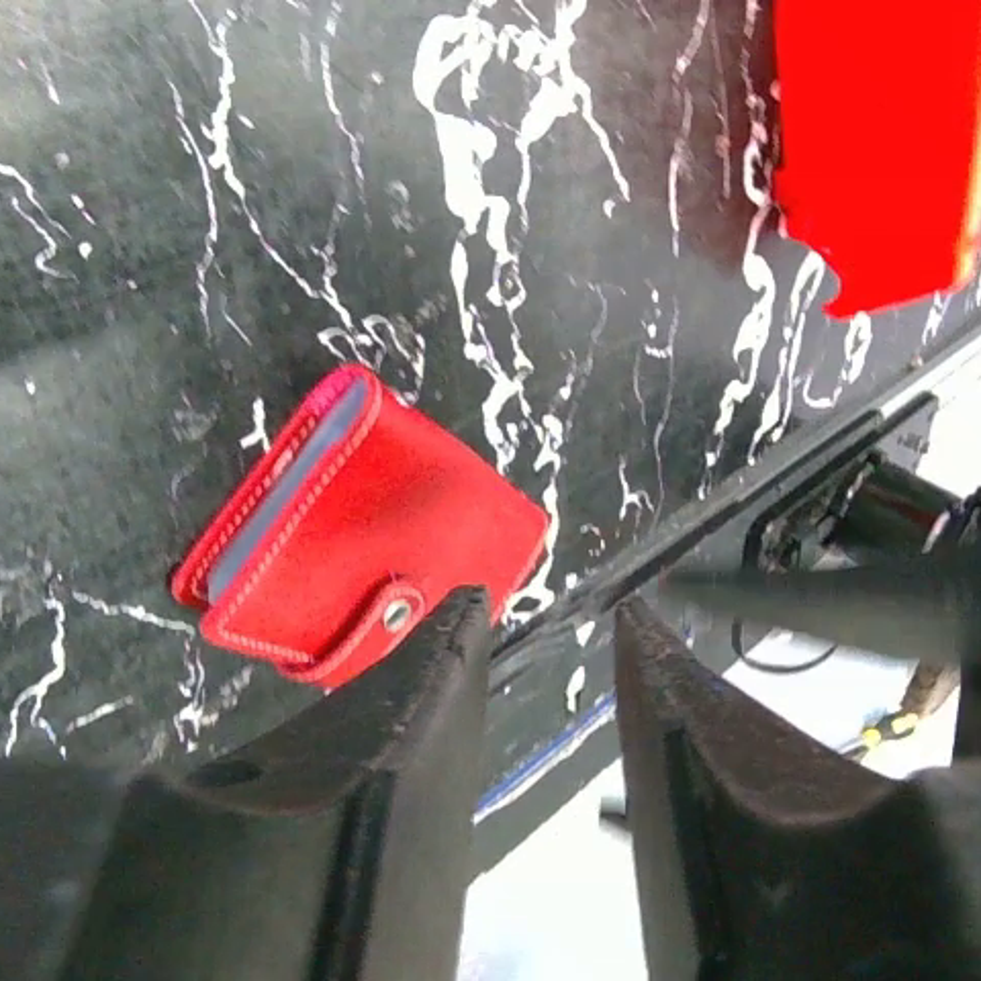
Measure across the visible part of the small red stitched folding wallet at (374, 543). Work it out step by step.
Actual size ≈ 7.9 cm
Edges: (278, 670), (454, 439)
Apparent size = √((454 - 278)² + (670 - 439)²) = 290 px
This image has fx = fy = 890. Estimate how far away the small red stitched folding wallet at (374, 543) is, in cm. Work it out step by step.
Depth = focal length × actual size / apparent size = 890 × 7.9 / 290 = 24.2 cm
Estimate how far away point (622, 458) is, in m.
0.35
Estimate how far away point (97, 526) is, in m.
0.20
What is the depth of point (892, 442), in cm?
55.5
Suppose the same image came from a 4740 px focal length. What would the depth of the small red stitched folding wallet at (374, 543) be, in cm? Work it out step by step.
Depth = focal length × actual size / apparent size = 4740 × 7.9 / 290 = 129.1 cm
